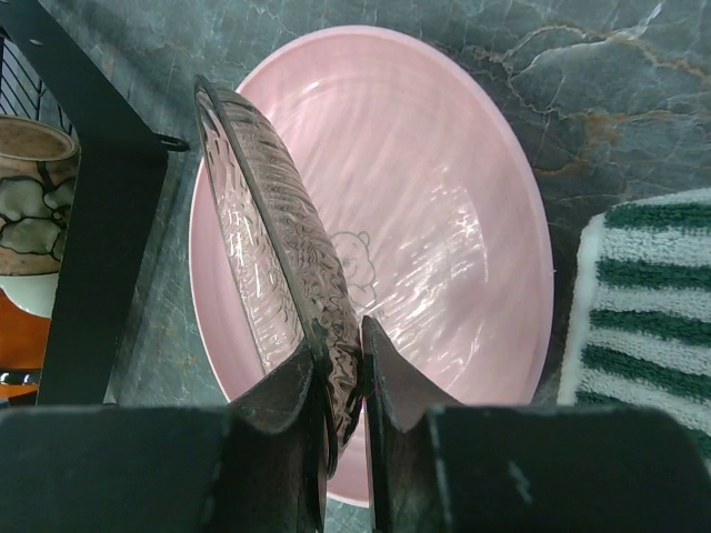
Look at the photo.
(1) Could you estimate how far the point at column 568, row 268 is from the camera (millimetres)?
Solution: 148 millimetres.
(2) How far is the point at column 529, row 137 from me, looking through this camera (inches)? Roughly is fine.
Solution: 6 inches.
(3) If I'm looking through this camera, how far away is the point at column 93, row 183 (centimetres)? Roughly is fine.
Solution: 25 centimetres.
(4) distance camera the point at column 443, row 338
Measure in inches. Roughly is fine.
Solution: 7 inches.
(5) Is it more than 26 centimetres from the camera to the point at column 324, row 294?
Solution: No.
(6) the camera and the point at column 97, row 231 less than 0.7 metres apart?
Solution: Yes.
